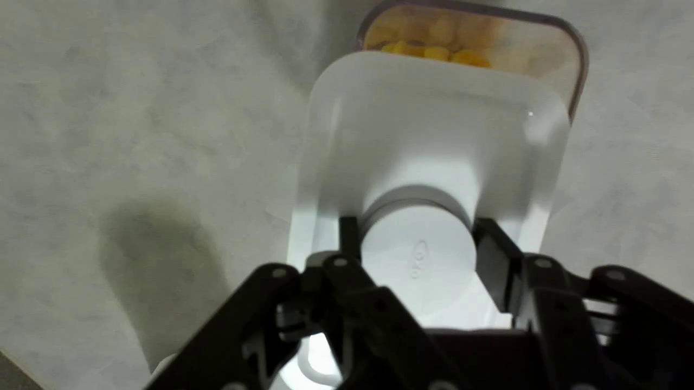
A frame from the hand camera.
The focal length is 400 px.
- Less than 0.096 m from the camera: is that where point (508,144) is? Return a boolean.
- False
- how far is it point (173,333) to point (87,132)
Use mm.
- 213 mm
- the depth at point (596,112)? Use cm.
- 32.0 cm
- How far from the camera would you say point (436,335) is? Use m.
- 0.095 m
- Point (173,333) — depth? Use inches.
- 16.2 in
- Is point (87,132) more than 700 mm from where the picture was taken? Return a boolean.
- False
